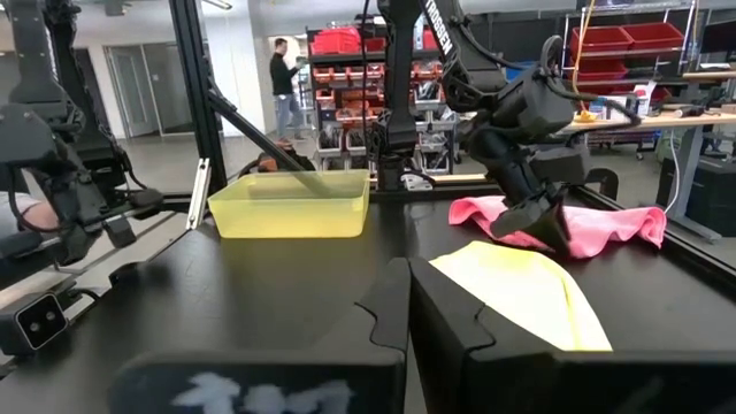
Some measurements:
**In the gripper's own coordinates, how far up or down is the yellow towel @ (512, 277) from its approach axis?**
16.1 cm down.

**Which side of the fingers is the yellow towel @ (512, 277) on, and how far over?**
14.7 cm right.

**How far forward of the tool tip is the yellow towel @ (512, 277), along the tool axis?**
26.6 cm.

